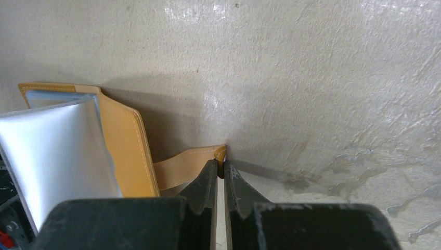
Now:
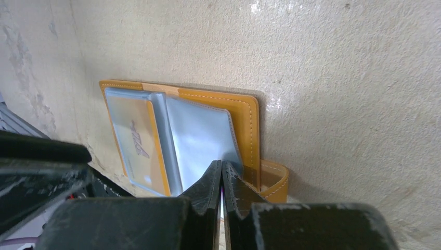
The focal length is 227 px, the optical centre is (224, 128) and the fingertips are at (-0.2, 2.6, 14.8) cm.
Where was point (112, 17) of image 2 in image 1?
[27, 22]
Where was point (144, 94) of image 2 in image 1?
[75, 95]
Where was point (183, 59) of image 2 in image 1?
[110, 59]
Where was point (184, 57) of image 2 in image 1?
[111, 56]
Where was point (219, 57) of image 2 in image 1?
[143, 54]
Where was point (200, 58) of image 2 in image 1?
[126, 57]
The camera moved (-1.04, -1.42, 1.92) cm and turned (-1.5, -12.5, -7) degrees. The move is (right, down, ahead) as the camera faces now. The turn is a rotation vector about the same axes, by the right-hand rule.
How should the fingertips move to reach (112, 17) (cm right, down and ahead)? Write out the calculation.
Match in image 1: (27, 22)
Lens distortion: small
With the camera's turn undone = (27, 22) rotated by (1.5, 12.5, 7) degrees = (111, 12)
Disparity in y = 12 − 17 = -5 px, too small to triangulate
Depth by eye ≈ 17.3 cm
Right of the camera ≈ -8.7 cm
Down from the camera ≈ -8.5 cm
From the fingertips = (right, down, depth) − fingertips = (-8.7, -8.5, 17.3) − (-0.2, 2.6, 14.8) = (-8.5, -11.1, 2.5) cm
Between the fingers? no
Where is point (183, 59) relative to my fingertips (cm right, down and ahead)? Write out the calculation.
Match in image 1: (110, 59)
Lens distortion: small
With the camera's turn undone = (110, 59) rotated by (1.5, 12.5, 7) degrees = (175, 48)
Disparity in y = 48 − 59 = -11 px
Pixels from centre = 48 − 128 = -80 px
Depth = (focal length × move down − pixels from centre × move ahead) / disparity = (227 × (-1.42) − (-80) × 1.92) / (-11) = (-322.34 − (-153.6)) / (-11) = -168.74 / (-11) = 15.3 cm
Right of the camera = (x − centre x) × depth / focal length = (183 − 224) × 15.3 / 227 = -2.8 cm
Down from the camera = (y − centre y) × depth / focal length = (59 − 128) × 15.3 / 227 = -4.7 cm
From the fingertips = (right, down, depth) − fingertips = (-2.8, -4.7, 15.3) − (-0.2, 2.6, 14.8) = (-2.6, -7.3, 0.5) cm
Between the fingers? no
